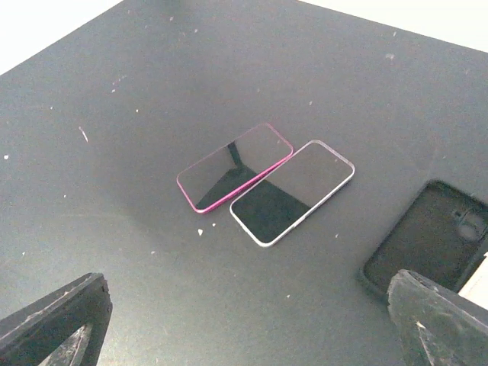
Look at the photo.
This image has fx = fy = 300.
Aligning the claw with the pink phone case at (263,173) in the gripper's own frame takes 0.020 metres right and 0.079 metres down.
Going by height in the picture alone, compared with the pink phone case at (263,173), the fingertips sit lower.
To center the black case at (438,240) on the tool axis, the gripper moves 0.193 metres right and 0.110 metres down.
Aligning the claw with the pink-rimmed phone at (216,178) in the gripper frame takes 0.039 metres left and 0.088 metres down.
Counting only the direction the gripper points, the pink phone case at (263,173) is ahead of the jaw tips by 0.268 metres.
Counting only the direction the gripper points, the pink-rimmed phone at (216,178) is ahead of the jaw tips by 0.272 metres.
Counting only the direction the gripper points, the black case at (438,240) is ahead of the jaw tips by 0.176 metres.
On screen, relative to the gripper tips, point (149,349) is lower.
